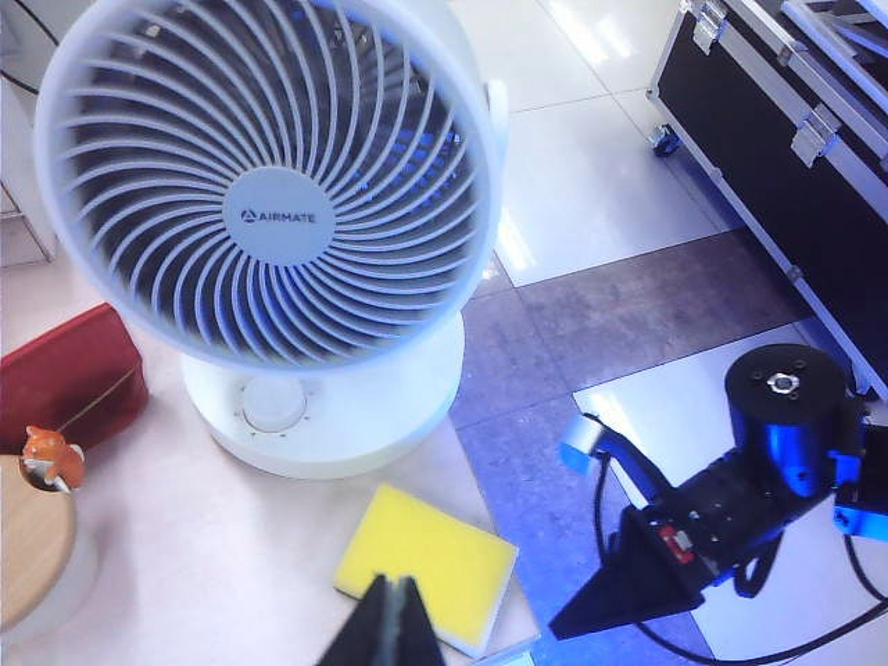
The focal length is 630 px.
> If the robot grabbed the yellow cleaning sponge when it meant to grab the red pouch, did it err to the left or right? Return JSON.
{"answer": "right"}
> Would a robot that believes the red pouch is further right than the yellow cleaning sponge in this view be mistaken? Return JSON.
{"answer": "yes"}
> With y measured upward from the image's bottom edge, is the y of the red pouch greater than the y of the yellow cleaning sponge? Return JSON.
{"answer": "yes"}
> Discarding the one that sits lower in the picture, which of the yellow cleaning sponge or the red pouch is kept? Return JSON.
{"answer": "the red pouch"}
